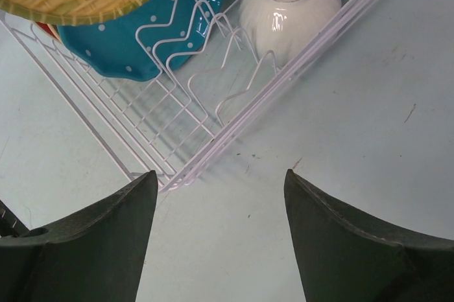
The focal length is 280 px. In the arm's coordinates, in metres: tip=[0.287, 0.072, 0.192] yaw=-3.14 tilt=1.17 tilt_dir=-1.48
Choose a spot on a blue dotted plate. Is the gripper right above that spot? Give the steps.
Blue dotted plate: at (104, 44)
Where the gripper would land: (252, 202)
Offset right in the image ~ -0.145 m
Offset up in the image ~ 0.160 m
Image right, in the arm's axes = (cos(yaw), sin(yaw)) = (cos(-3.14), sin(-3.14)) = (-1.000, -0.002)
Image up, in the arm's axes = (-sin(yaw), cos(yaw)) = (0.002, -1.000)
Move = offset right * image right + offset up * image up = -0.145 * (-1.000, -0.002) + 0.160 * (0.002, -1.000) = (0.145, -0.160) m
New position = tip + move = (0.287, 0.072) + (0.145, -0.160) = (0.432, -0.088) m
Length of the move = sqrt(0.145**2 + (-0.160)**2) = 0.216 m
Lined up (within 0.02 m)? 0.216 >= 0.02, so no
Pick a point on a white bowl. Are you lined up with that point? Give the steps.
White bowl: at (284, 16)
Where the gripper would land: (252, 202)
Offset right in the image ~ 0.044 m
Offset up in the image ~ 0.176 m
Image right, in the arm's axes = (cos(yaw), sin(yaw)) = (cos(-3.14), sin(-3.14)) = (-1.000, -0.002)
Image up, in the arm's axes = (-sin(yaw), cos(yaw)) = (0.002, -1.000)
Move = offset right * image right + offset up * image up = 0.044 * (-1.000, -0.002) + 0.176 * (0.002, -1.000) = (-0.044, -0.176) m
New position = tip + move = (0.287, 0.072) + (-0.044, -0.176) = (0.243, -0.104) m
Length of the move = sqrt((-0.044)**2 + (-0.176)**2) = 0.181 m
Lined up (within 0.02 m)? 0.181 >= 0.02, so no
